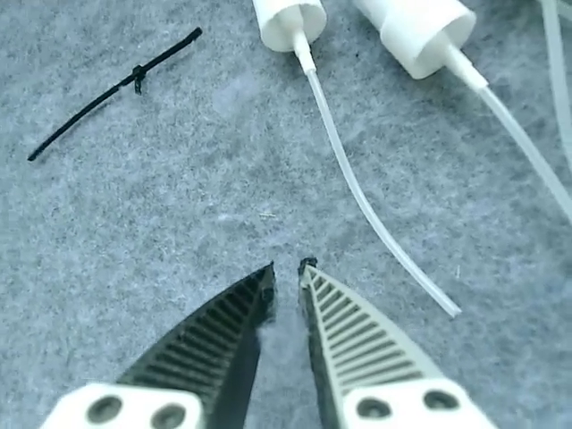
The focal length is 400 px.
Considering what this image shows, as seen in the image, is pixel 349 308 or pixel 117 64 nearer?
pixel 349 308

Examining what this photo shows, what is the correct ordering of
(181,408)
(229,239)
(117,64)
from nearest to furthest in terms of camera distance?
(181,408), (229,239), (117,64)

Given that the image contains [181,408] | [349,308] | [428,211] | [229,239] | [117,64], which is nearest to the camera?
[181,408]

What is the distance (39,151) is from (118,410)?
166mm

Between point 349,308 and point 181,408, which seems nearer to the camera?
point 181,408

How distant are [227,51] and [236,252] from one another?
0.080 meters

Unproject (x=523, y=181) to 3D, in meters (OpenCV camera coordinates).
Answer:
(0.069, -0.009, 0.118)

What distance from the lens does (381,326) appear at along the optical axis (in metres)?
0.099

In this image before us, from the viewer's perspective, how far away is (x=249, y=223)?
15.3 cm

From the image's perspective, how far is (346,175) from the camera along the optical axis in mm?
130

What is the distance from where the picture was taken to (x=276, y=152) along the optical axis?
0.150 m

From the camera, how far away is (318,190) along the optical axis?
0.142 metres

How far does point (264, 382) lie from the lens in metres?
0.147

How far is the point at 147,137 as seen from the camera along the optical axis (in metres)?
0.175

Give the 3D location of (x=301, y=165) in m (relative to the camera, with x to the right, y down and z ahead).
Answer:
(0.006, -0.017, 0.146)

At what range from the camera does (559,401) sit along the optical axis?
0.112 metres

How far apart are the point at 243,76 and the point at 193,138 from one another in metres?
0.032

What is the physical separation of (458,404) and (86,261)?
16.6 cm

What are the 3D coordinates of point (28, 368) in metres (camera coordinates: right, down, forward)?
(-0.126, 0.076, 0.197)

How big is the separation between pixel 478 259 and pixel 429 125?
0.044 m

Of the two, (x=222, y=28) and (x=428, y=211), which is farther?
(x=222, y=28)

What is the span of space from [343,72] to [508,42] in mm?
51

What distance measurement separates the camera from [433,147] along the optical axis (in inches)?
5.06
